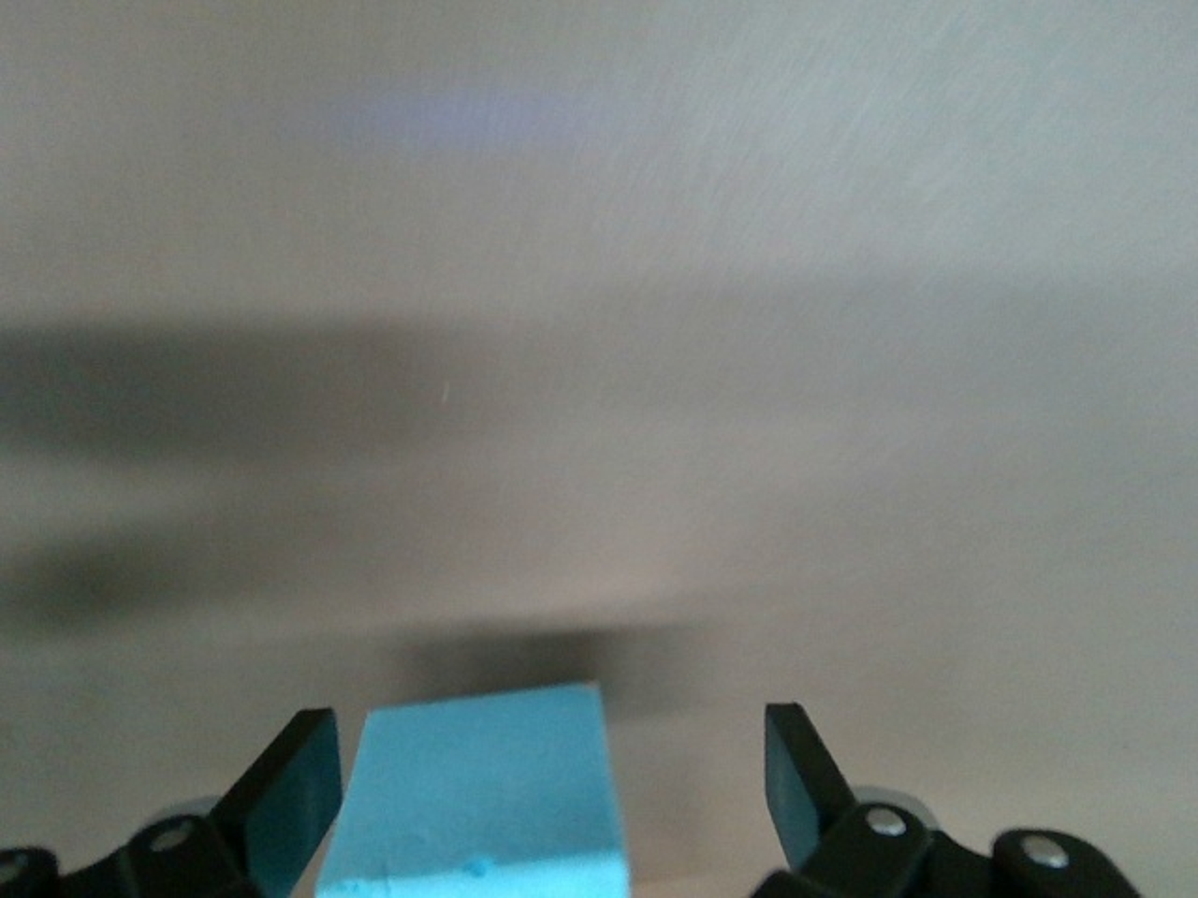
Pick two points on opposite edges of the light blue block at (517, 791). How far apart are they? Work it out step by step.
Physical span ≈ 5.4 cm
Opposite edges: (349, 791), (613, 791)
Span in pixels = 613 - 349 = 264 px
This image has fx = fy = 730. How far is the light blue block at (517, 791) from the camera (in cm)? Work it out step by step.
Distance = focal length × physical span / span in pixels = 730 × 5.4 / 264 = 14.9 cm
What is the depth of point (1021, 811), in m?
0.218
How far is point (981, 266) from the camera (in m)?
0.170
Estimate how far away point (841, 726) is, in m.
0.203
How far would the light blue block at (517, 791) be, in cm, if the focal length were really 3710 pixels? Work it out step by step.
Distance = focal length × physical span / span in pixels = 3710 × 5.4 / 264 = 75.9 cm
